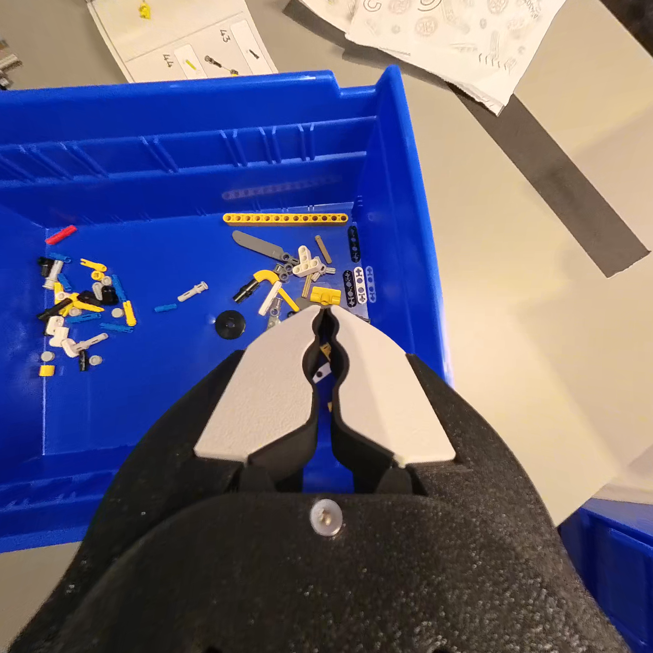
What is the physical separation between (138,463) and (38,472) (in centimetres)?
19.3

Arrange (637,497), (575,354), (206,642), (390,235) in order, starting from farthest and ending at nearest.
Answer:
(637,497) > (575,354) > (390,235) > (206,642)

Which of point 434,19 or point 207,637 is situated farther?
point 434,19

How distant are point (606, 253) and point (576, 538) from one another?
0.256 meters

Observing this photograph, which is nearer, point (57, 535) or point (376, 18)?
point (57, 535)

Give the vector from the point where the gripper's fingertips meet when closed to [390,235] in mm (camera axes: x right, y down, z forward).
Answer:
(40, -47, 25)

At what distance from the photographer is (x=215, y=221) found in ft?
0.768

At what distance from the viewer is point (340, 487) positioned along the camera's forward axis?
14.7 cm

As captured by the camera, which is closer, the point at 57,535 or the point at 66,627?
the point at 66,627

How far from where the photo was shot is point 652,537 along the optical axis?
0.669ft

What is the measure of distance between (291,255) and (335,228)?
0.146 ft

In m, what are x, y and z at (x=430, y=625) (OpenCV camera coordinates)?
(0.015, 0.042, 0.039)

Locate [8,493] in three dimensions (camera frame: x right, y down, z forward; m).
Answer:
(-0.174, 0.092, 0.150)

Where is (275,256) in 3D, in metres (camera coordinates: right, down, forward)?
(-0.042, -0.058, 0.228)

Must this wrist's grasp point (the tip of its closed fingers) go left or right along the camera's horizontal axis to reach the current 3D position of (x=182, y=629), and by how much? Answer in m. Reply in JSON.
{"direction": "left", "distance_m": 0.019}

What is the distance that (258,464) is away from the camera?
0.063 meters

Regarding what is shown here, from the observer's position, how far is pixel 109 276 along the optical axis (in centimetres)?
22.7

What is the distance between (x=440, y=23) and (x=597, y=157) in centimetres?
19.2

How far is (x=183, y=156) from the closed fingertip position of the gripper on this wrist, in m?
0.140

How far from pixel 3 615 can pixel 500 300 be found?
447 millimetres

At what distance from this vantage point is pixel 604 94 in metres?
0.264

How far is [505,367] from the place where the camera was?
0.750ft

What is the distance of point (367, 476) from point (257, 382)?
0.133ft

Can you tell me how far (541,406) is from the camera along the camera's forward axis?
0.225m

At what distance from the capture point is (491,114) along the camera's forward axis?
10.19 inches

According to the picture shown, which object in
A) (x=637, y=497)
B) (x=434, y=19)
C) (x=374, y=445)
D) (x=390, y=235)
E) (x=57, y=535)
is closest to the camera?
(x=374, y=445)

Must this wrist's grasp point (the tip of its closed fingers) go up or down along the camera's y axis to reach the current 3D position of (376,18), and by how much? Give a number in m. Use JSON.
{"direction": "up", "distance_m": 0.266}
